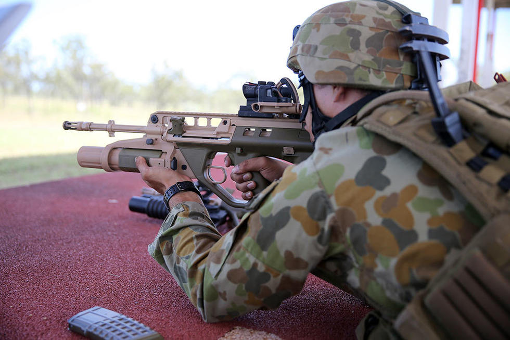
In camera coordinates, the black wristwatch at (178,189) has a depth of 1.23 m.
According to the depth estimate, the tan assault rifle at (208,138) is 1.42 m from the camera.
